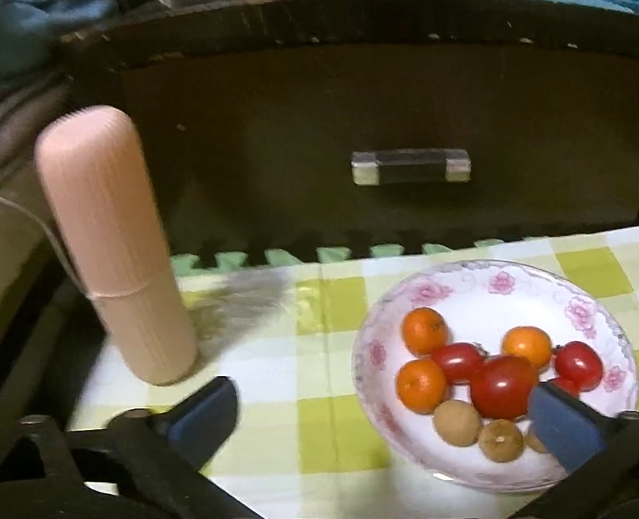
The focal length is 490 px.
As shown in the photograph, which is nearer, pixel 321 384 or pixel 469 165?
pixel 321 384

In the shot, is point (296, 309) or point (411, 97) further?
point (296, 309)

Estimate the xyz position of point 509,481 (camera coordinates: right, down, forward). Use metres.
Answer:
(0.097, 0.117, 0.222)

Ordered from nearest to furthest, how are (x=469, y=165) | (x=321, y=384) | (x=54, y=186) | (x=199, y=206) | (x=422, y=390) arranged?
(x=54, y=186) < (x=422, y=390) < (x=321, y=384) < (x=469, y=165) < (x=199, y=206)

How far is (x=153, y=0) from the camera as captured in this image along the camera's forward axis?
0.494 m

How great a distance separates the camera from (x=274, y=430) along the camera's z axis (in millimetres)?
292

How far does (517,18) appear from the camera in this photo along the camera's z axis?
0.964 feet

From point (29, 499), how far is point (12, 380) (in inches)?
10.66

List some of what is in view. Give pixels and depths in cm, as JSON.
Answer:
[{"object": "plate", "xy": [493, 284], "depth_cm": 34.0}, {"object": "ribbed pink cylinder", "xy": [112, 245], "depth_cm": 24.8}]

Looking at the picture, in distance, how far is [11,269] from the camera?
29.8 centimetres

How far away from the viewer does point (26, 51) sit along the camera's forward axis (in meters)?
0.318

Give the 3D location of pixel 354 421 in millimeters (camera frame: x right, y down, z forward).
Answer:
(20, 101, 293)

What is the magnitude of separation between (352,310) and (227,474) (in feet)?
0.512

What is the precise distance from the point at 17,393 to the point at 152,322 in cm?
11.8

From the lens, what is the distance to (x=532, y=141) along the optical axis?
0.352 m

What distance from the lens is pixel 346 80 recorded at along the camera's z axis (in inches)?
13.24

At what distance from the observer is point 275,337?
35.4cm

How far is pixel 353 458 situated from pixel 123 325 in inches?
6.33
